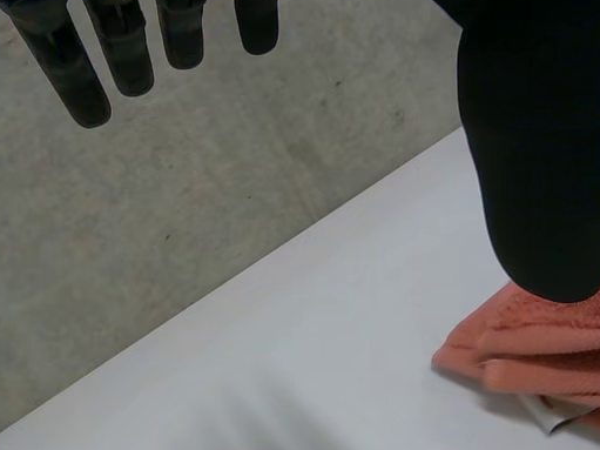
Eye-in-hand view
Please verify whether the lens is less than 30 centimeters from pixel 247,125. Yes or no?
No
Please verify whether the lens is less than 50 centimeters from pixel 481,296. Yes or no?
Yes
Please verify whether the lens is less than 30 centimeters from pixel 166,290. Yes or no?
No
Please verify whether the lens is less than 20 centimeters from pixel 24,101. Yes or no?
No
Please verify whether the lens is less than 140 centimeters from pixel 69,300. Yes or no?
Yes
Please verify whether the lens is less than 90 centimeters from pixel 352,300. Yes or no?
Yes
